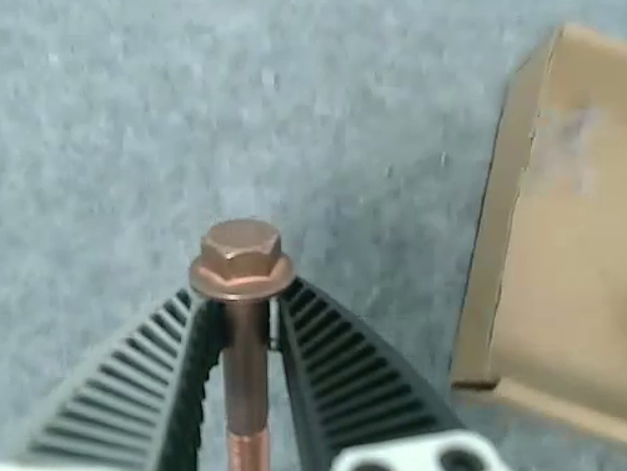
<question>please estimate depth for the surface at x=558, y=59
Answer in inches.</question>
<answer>9.7</answer>
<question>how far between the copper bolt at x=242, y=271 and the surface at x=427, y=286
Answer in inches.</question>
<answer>5.8</answer>
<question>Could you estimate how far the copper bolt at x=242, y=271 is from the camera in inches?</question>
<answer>4.3</answer>
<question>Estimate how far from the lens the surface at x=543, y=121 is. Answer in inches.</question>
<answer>10.3</answer>
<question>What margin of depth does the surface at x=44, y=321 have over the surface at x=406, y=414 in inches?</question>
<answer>5.1</answer>
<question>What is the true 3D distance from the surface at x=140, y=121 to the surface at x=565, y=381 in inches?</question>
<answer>8.1</answer>
